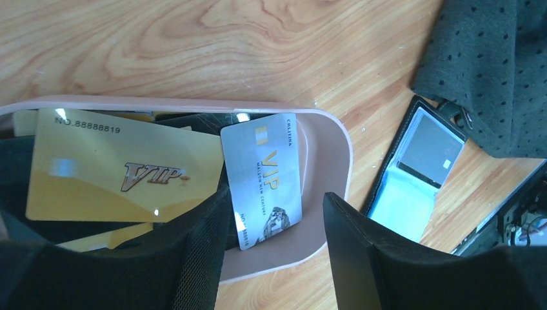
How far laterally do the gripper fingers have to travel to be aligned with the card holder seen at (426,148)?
0.145 m right
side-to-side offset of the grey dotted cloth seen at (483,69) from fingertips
0.187 m right
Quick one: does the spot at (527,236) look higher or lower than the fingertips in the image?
lower
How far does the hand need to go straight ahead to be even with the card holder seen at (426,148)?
approx. 0.104 m
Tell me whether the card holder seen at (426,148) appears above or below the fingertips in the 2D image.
above
